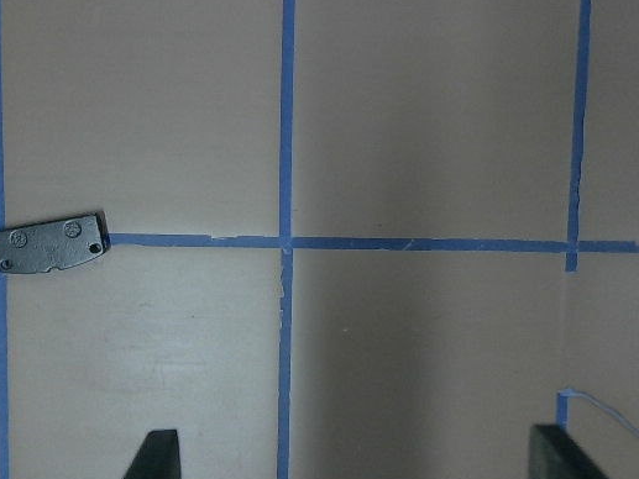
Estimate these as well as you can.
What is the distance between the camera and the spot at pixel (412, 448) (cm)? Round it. The spot at pixel (412, 448) sits about 52 cm away.
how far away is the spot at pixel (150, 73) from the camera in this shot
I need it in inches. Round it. Maybe 18 in.
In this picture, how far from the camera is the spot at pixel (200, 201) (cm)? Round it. About 48 cm from the camera.
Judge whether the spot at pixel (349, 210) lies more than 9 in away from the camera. Yes.
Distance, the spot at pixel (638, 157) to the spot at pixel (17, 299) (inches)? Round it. That's roughly 21 in.
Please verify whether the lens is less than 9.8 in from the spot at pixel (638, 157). No.
